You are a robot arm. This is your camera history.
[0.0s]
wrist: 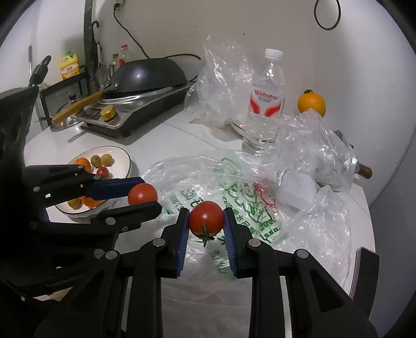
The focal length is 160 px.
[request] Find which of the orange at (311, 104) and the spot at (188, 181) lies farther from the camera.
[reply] orange at (311, 104)
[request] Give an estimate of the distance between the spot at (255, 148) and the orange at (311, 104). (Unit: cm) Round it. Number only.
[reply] 27
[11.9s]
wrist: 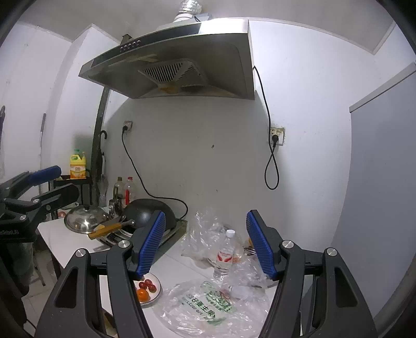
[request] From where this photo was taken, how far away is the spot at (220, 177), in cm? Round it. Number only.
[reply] 87
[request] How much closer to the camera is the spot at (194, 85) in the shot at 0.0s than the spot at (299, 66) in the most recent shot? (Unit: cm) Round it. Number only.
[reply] 32
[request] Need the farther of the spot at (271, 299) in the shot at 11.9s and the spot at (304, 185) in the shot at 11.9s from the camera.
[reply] spot at (304, 185) in the shot at 11.9s
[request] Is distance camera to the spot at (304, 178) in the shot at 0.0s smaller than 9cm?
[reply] no
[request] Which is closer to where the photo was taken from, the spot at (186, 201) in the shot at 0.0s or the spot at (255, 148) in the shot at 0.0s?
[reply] spot at (186, 201) in the shot at 0.0s
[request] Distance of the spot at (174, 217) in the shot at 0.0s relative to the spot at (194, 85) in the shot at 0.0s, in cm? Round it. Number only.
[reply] 33
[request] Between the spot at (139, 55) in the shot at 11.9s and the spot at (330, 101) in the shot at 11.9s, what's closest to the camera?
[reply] spot at (139, 55) in the shot at 11.9s
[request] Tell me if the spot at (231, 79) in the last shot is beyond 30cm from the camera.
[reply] yes
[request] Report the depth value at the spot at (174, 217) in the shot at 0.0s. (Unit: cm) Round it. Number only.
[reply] 22
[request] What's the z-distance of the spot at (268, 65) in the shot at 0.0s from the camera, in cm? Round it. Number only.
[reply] 21
